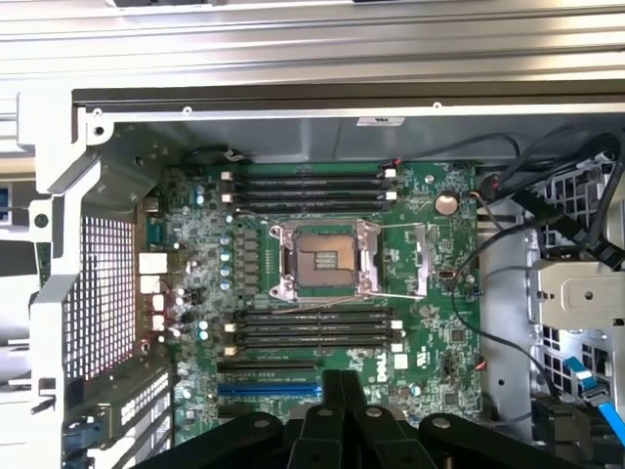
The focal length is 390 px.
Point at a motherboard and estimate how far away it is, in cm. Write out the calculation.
Location: (309, 269)
Opposite edges: (146, 306), (451, 288)
Size in pixels = sqrt((451 - 146)^2 + (306 - 288)^2) = 306 px
Real size: about 27.8 cm
Distance from the camera = focal length * real size / size in pixels = 390 * 27.8 / 306 = 35.4 cm
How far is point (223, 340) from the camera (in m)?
0.36
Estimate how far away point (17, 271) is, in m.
0.36
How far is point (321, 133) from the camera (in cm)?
27.2
